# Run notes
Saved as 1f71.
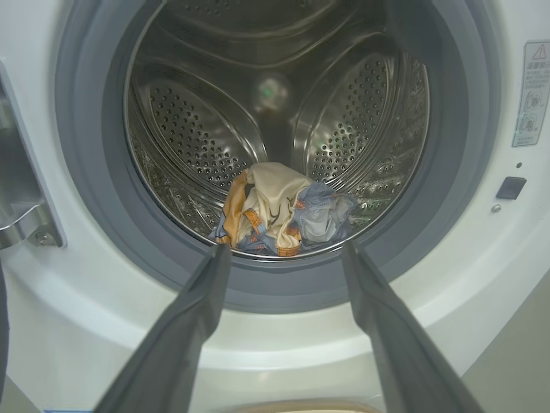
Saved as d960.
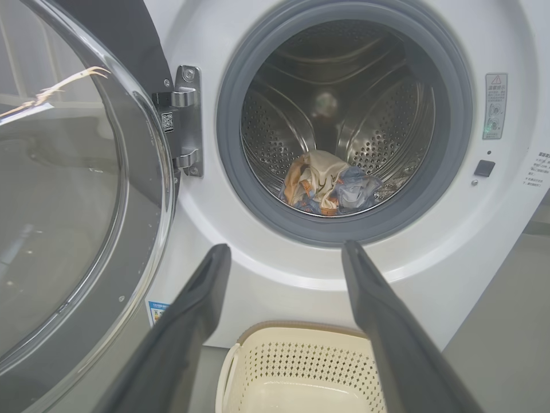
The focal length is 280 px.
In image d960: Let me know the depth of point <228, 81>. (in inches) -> 12.7
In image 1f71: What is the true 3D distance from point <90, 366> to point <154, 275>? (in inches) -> 6.2
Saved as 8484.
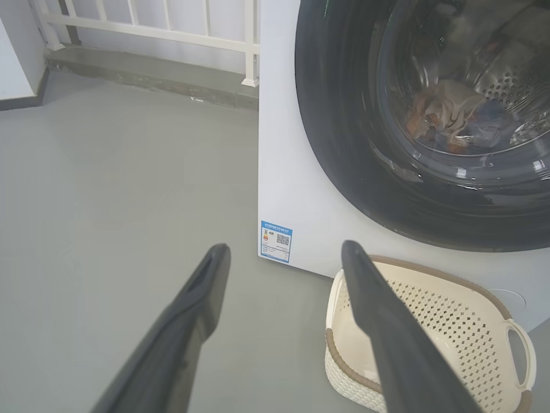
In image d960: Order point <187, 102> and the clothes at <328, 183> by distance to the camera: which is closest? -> point <187, 102>
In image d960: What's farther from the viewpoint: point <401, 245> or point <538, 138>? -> point <401, 245>
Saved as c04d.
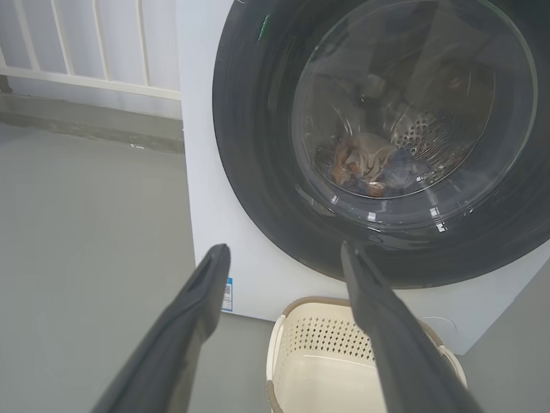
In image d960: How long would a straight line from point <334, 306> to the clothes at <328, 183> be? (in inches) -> 8.3
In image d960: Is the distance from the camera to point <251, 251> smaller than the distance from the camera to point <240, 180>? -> Nope
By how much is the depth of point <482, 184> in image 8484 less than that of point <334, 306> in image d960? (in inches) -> 4.2
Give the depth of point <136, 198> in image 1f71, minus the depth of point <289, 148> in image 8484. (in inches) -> -7.0
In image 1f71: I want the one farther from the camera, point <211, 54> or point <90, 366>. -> point <211, 54>
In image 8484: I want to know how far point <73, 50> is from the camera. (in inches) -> 51.3
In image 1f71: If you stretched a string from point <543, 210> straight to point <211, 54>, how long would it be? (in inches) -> 18.1
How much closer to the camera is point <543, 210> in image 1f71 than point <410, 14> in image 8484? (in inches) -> 3.0
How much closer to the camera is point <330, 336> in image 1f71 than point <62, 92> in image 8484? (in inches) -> 37.4
